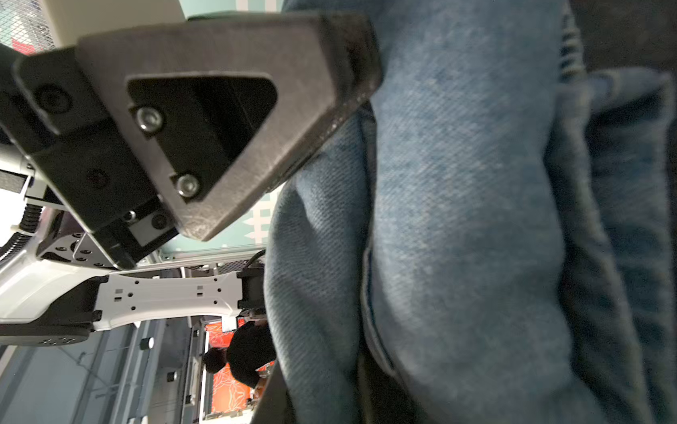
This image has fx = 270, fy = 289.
(1) For the surface at x=169, y=306 and the surface at x=326, y=183, whose distance to the camera is larger?
Solution: the surface at x=169, y=306
(2) How far does the surface at x=206, y=226 lie from the point of view of this shot? Use inches.
Solution: 4 in
(3) What distance separates the surface at x=65, y=158 from the camera? Use inches.
Solution: 3 in
(4) distance camera the surface at x=267, y=144
Use inches.
Solution: 3 in
